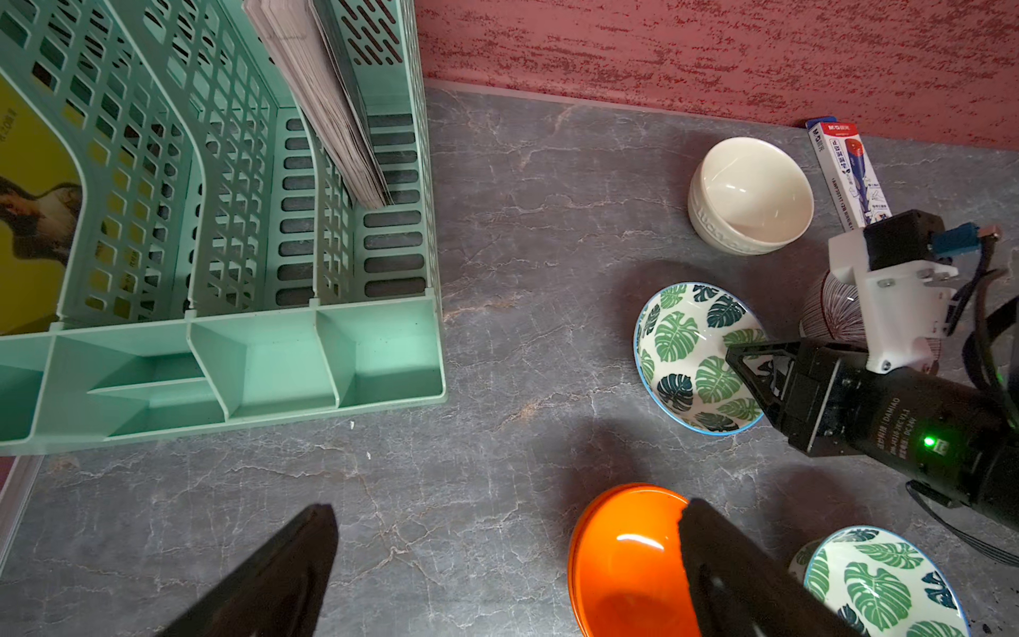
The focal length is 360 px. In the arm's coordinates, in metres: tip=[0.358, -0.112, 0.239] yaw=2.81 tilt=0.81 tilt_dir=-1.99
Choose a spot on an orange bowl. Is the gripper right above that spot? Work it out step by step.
Orange bowl: at (624, 571)
Where the gripper would land: (482, 470)
Offset right in the picture ≈ 0.110 m
Offset up in the picture ≈ -0.068 m
Picture right, in the arm's axes = (cos(yaw), sin(yaw)) = (cos(2.81), sin(2.81)) = (-0.946, 0.326)
Picture up, in the arm's axes = (-sin(yaw), cos(yaw)) = (-0.326, -0.946)
Move = offset right · picture right + offset up · picture up = 0.110 · (-0.946, 0.326) + (-0.068) · (-0.326, -0.946) = (-0.082, 0.100) m
Target = tip + move = (0.358, -0.112) + (-0.082, 0.100) = (0.276, -0.012) m
Length of the move = √((-0.082)² + 0.100²) = 0.129 m
Lined up (within 0.02 m)? 0.129 ≥ 0.02, so no
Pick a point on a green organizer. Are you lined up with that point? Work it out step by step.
Green organizer: at (256, 330)
Where the gripper would land: (482, 470)
Offset right in the picture ≈ -0.173 m
Offset up in the picture ≈ 0.096 m
Picture right, in the arm's axes = (cos(yaw), sin(yaw)) = (cos(2.81), sin(2.81)) = (-0.946, 0.326)
Picture up, in the arm's axes = (-sin(yaw), cos(yaw)) = (-0.326, -0.946)
Move = offset right · picture right + offset up · picture up = -0.173 · (-0.946, 0.326) + 0.096 · (-0.326, -0.946) = (0.132, -0.147) m
Target = tip + move = (0.358, -0.112) + (0.132, -0.147) = (0.490, -0.259) m
Length of the move = √(0.132² + (-0.147)²) = 0.198 m
Lined up (within 0.02 m)? 0.198 ≥ 0.02, so no
